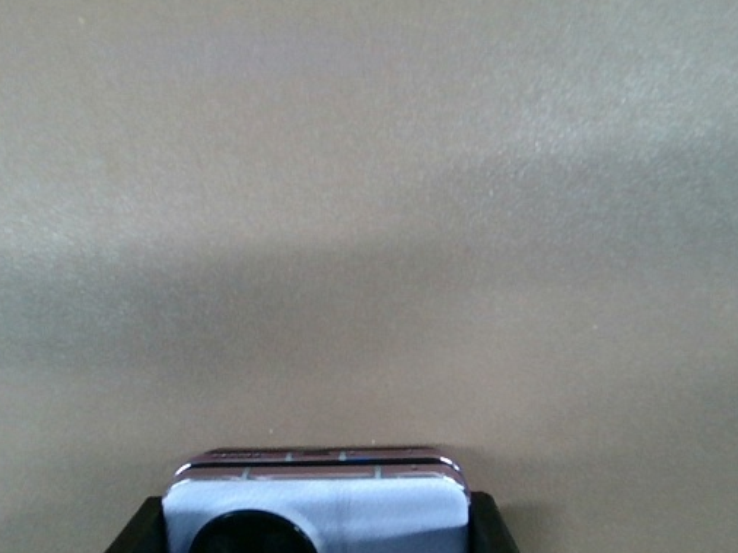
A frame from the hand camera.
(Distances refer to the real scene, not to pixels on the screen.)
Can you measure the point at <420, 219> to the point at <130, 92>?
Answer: I'd say 0.076 m.
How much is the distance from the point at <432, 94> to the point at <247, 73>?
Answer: Close to 0.044 m.
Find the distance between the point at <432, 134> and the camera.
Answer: Close to 0.134 m.
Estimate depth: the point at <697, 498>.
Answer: The depth is 0.139 m.
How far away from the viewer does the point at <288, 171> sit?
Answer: That's 0.136 m.
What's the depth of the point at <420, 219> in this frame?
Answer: The point at <420, 219> sits about 0.136 m away.
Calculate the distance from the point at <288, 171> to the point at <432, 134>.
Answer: 0.035 m
